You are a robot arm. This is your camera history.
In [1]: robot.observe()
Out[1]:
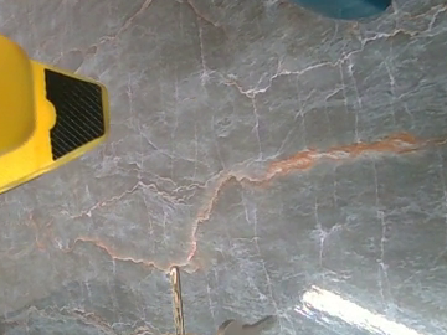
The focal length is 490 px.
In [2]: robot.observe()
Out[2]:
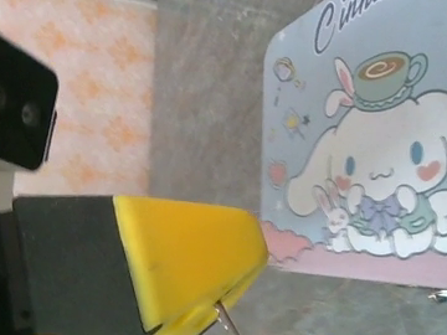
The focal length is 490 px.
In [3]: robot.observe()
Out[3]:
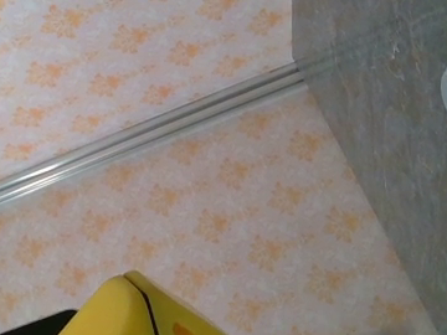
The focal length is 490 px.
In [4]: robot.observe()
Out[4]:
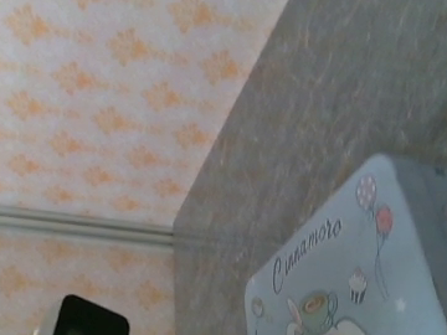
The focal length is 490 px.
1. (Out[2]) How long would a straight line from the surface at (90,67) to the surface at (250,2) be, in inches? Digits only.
15.4
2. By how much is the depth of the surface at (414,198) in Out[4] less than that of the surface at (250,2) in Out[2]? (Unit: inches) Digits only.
10.4
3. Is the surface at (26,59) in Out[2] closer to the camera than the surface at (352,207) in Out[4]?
yes
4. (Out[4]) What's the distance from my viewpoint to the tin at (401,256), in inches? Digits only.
8.1
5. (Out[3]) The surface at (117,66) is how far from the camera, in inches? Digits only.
26.6
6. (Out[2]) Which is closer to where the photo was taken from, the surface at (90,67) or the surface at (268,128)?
surface at (268,128)
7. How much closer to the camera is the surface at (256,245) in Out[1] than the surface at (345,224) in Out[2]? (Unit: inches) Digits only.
1.1
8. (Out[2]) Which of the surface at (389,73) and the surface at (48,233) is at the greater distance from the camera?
surface at (389,73)
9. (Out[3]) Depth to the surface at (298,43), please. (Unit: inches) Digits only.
27.8
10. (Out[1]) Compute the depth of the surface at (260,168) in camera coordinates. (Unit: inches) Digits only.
7.0
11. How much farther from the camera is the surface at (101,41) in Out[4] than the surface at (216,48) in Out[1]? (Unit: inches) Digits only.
16.1
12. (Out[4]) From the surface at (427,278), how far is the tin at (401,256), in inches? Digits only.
0.6
